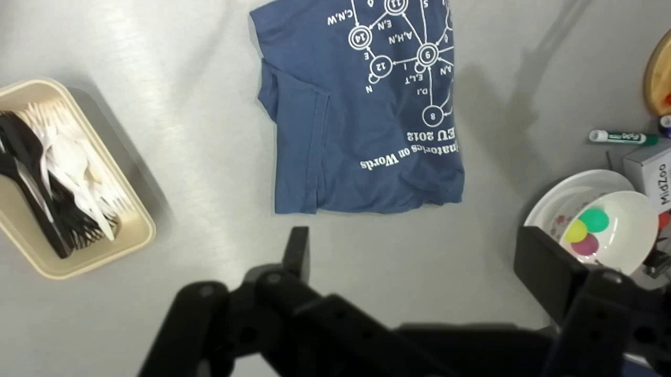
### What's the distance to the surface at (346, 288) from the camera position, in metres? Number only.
0.627

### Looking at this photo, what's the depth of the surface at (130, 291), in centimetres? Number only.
55.8

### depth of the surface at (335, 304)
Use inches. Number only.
3.8

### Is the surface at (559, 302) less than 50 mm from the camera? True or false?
false

